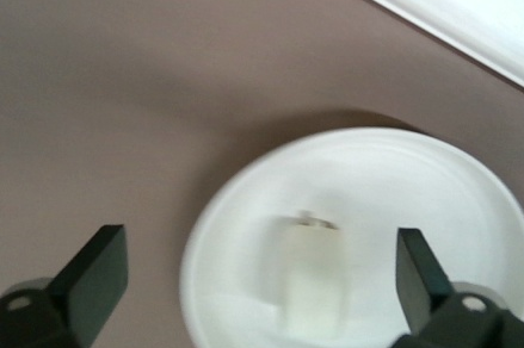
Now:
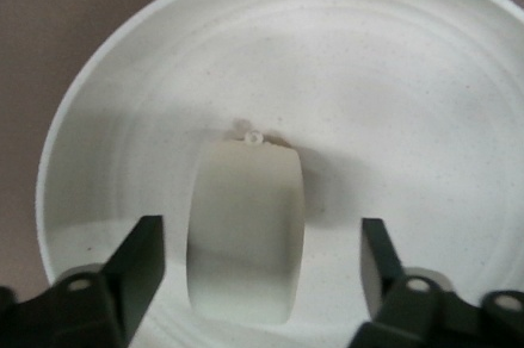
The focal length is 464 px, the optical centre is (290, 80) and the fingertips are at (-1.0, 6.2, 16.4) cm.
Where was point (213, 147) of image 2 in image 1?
[287, 227]
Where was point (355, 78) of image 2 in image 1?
[378, 187]
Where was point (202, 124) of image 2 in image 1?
[279, 213]
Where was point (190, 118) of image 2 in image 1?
[272, 209]
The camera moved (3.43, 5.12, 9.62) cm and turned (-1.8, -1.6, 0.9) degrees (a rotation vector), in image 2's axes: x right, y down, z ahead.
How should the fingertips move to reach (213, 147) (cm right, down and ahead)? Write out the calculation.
Match in image 1: (287, 227)
Lens distortion: small
With the camera's turn undone = (287, 227) rotated by (1.8, 1.6, -0.9) degrees = (302, 211)
Parallax in x = 302 - 213 = 89 px
Pixels from centre = 302 - 290 = 12 px
Depth = (focal length × move right - pixels from centre × move ahead) / parallax = (464 × 3.43 - 12 × 9.62) / 89 = (1591.52 - 115.44) / 89 = 1476.08 / 89 = 16.6 cm
Right of the camera = (x - centre x) × depth / focal length = (213 - 290) × 16.6 / 464 = -2.8 cm
Down from the camera = (y - centre y) × depth / focal length = (147 - 80) × 16.6 / 464 = 2.4 cm
Offset = (right, down, depth) - fingertips = (-2.8, 2.4, 16.6) - (-1.0, 6.2, 16.4) = (-1.8, -3.8, 0.2) cm
Between the fingers? no
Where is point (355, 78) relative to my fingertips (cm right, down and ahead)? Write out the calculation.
Match in image 1: (378, 187)
Lens distortion: small
With the camera's turn undone = (378, 187) rotated by (1.8, 1.6, -0.9) degrees = (392, 171)
Parallax in y = 171 - 78 = 93 px
Pixels from centre = 171 - 80 = 91 px
Depth = (focal length × move down - pixels from centre × move ahead) / parallax = (464 × 5.12 - 91 × 9.62) / 93 = (2375.68 - 875.42) / 93 = 1500.26 / 93 = 16.1 cm
Right of the camera = (x - centre x) × depth / focal length = (355 - 290) × 16.1 / 464 = 2.3 cm
Down from the camera = (y - centre y) × depth / focal length = (78 - 80) × 16.1 / 464 = -0.1 cm
Offset = (right, down, depth) - fingertips = (2.3, -0.1, 16.1) - (-1.0, 6.2, 16.4) = (3.3, -6.3, -0.3) cm
Between the fingers? no
